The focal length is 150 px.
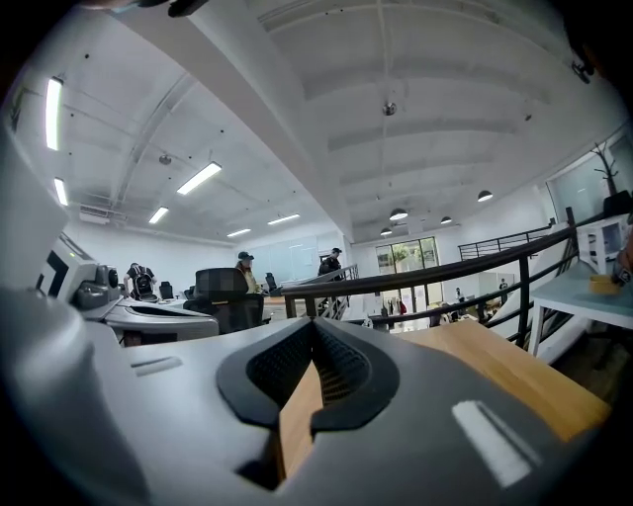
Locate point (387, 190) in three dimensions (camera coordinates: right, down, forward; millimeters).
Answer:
(2529, -2133, 4892)

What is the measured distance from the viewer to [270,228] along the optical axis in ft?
20.245

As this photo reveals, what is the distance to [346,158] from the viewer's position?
3.417m

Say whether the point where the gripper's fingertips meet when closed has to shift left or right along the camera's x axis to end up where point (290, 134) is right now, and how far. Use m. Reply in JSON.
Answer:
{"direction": "left", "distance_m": 0.215}

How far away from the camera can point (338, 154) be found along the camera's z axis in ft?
10.707

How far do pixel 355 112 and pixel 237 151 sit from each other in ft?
8.237

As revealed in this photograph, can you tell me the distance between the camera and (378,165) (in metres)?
3.700

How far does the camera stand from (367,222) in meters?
6.883

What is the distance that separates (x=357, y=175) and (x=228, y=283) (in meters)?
4.409

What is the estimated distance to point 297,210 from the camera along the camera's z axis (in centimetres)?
552.5

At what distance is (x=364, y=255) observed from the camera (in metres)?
6.650

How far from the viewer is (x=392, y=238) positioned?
20.864 ft

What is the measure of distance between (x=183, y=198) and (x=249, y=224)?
2.966 meters

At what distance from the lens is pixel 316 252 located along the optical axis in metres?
5.472

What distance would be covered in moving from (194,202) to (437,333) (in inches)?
238.49

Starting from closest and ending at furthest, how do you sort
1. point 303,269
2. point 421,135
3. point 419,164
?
point 421,135, point 419,164, point 303,269

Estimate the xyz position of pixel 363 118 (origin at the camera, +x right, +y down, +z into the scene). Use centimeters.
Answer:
(89.3, -252.7, 225.5)

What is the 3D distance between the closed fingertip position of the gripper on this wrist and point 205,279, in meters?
0.940

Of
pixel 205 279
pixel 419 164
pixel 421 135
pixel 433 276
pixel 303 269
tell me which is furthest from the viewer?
pixel 303 269

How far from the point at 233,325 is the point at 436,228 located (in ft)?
26.046

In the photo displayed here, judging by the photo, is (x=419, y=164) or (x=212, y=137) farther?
(x=419, y=164)

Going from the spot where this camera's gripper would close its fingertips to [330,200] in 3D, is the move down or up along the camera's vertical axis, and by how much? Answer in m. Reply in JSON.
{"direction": "up", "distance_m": 0.953}

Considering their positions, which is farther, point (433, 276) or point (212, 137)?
point (212, 137)

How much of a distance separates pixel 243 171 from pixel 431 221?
7.565 meters

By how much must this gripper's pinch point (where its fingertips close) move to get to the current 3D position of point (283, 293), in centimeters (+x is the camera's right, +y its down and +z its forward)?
(-20.4, 22.2, 80.1)

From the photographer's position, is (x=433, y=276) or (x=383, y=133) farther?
(x=383, y=133)

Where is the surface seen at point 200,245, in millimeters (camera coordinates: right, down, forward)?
(-4791, -155, 5231)
